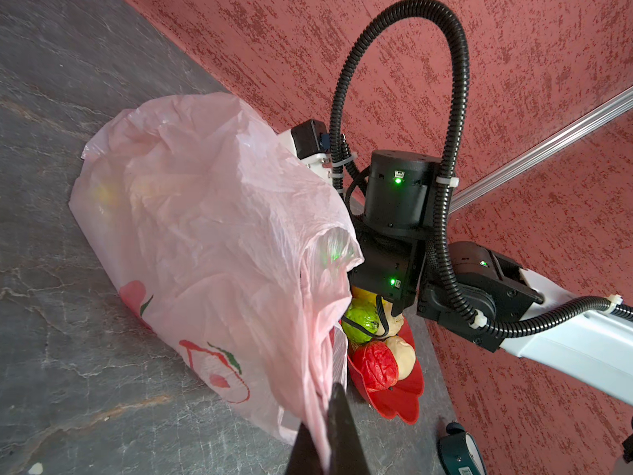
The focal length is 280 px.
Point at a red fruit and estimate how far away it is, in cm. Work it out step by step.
Location: (374, 361)
Edge pixels: (361, 374), (394, 357)
Size in the image = √((394 - 361)² + (374 - 357)²) = 37 px
Actual size ≈ 5.8 cm
Distance from the camera = focal length × actual size / size in the image = 280 × 5.8 / 37 = 43.9 cm
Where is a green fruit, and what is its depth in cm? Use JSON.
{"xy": [363, 313], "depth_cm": 44.8}
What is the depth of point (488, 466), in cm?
66.8
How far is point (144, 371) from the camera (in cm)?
23.2
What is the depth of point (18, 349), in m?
0.183
